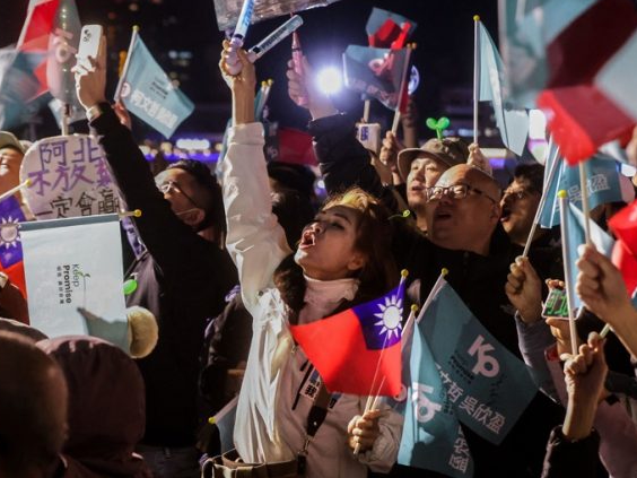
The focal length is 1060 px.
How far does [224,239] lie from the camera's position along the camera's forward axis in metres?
5.44

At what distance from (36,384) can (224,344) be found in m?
2.63

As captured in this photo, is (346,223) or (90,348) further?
(346,223)

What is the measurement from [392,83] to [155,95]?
183cm

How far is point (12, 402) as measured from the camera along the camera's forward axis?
83.9 inches

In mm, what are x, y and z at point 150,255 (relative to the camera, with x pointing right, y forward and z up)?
(-752, 4748, -76)

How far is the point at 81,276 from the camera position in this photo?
411 cm

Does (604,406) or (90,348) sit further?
(604,406)

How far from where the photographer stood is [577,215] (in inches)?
136

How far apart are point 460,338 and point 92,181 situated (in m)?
1.83

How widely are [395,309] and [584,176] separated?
1.30 meters

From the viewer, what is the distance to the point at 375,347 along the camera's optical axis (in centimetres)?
393

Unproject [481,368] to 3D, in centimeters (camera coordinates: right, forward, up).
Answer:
(62, 402, -49)

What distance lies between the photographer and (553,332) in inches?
143

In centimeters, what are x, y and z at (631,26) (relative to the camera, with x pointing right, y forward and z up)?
(68, 232, 46)

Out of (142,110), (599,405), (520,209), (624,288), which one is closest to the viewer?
(624,288)

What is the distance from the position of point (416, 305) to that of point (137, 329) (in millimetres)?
1078

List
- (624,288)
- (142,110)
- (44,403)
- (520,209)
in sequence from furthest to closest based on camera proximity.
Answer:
1. (142,110)
2. (520,209)
3. (624,288)
4. (44,403)

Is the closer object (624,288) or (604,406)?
(624,288)

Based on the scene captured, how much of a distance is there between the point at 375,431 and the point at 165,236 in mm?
1378

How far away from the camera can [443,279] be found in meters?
4.10

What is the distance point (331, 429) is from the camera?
12.9 ft

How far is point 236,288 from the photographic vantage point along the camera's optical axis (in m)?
4.99
